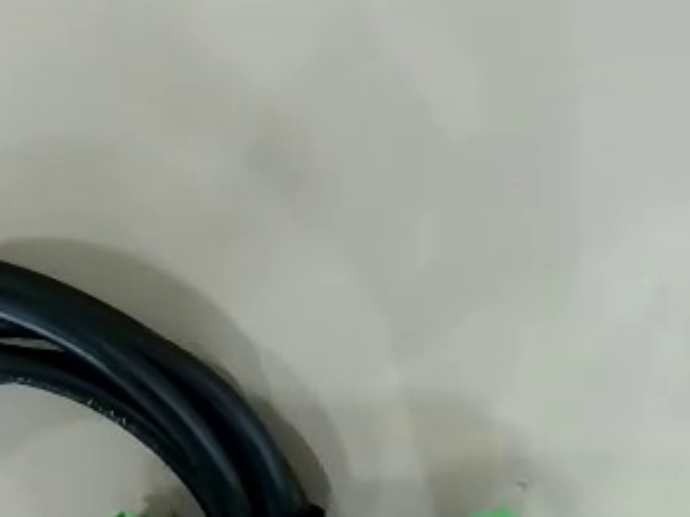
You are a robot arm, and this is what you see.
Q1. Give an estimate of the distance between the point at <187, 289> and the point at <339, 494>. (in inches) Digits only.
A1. 1.8

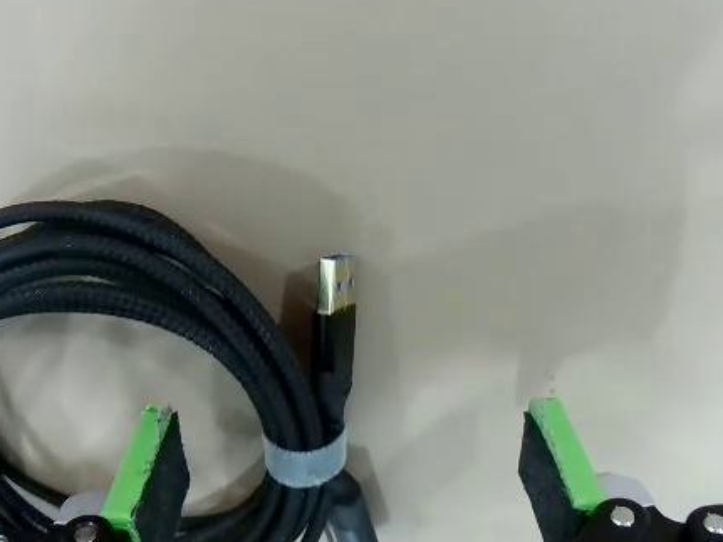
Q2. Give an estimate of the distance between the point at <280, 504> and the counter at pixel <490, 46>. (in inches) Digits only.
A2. 4.9

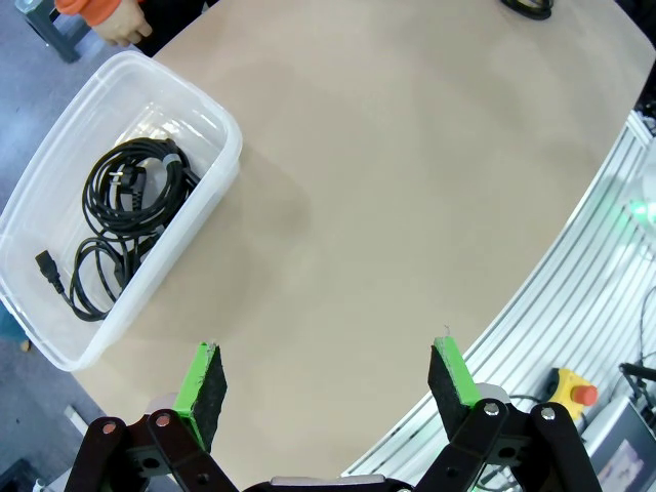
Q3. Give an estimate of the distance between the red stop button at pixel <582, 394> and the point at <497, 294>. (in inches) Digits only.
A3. 11.5

